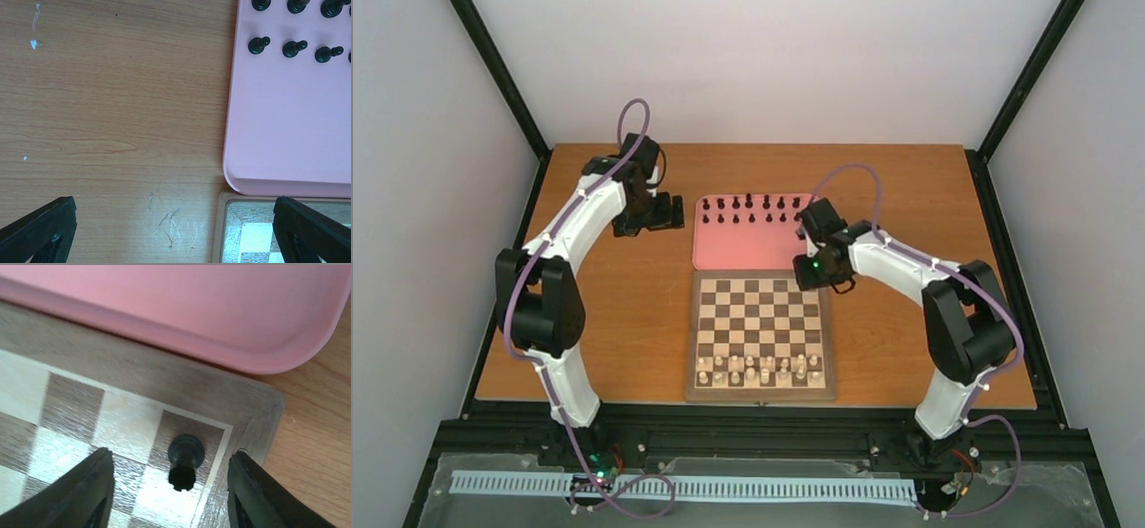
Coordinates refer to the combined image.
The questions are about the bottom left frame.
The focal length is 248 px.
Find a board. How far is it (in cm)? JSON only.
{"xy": [127, 368], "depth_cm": 12.0}
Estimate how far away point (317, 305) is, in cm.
12.5
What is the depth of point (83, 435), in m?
0.13
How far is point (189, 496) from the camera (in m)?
0.12
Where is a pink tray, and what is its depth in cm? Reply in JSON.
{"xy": [189, 289], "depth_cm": 13.3}
